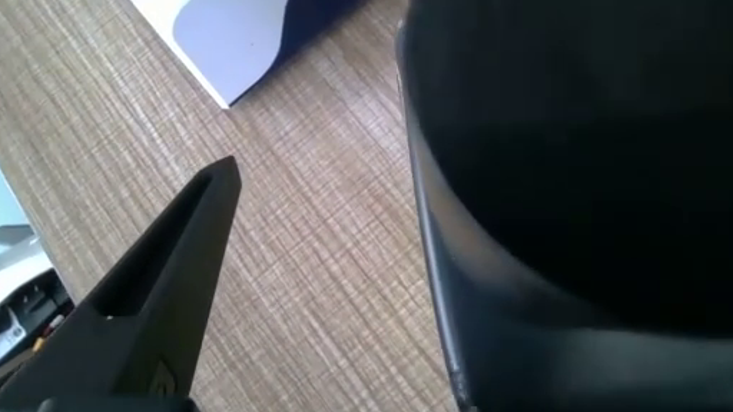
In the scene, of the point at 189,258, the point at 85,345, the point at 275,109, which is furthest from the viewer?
the point at 275,109

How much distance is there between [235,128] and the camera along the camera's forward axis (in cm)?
18.0

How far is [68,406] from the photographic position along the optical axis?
6.3 centimetres

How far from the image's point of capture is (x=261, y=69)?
16.9cm

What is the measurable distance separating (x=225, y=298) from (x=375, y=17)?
0.119m

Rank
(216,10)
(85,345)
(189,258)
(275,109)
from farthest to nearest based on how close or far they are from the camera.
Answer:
(275,109), (216,10), (189,258), (85,345)

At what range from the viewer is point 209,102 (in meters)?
0.184

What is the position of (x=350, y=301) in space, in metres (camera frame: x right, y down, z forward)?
(-0.005, 0.032, 0.161)

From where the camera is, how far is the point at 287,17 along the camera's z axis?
0.523 feet

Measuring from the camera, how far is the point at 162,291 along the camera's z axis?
0.083 m

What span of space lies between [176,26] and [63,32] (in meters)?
0.106

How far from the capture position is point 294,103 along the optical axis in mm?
178

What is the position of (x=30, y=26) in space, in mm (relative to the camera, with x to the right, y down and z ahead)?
(-147, -79, 207)

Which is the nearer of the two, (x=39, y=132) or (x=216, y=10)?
(x=216, y=10)

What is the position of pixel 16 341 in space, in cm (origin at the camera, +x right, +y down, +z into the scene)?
(-57.4, 22.2, 79.1)

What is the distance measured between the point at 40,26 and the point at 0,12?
0.024 metres

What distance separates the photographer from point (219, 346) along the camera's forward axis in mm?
166

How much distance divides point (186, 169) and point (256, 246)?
0.042 m

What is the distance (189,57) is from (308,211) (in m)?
0.063

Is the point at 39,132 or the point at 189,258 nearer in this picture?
the point at 189,258

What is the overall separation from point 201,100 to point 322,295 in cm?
9.1

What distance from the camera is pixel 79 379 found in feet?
0.224
